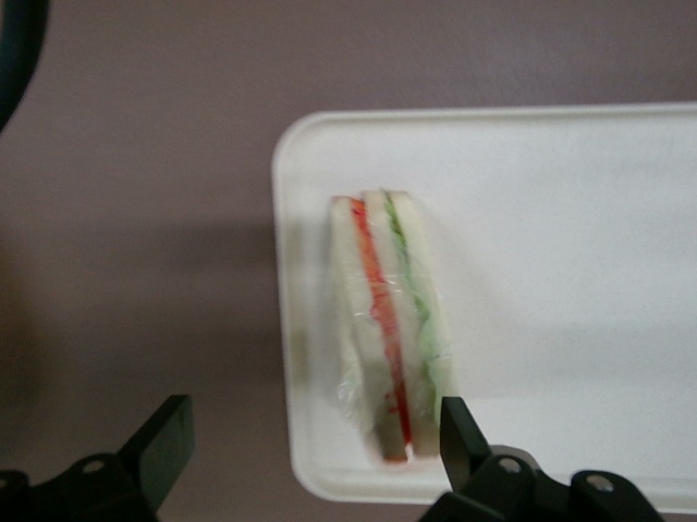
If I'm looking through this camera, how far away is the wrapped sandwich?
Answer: approx. 7 inches
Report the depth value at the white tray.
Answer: approx. 10 inches
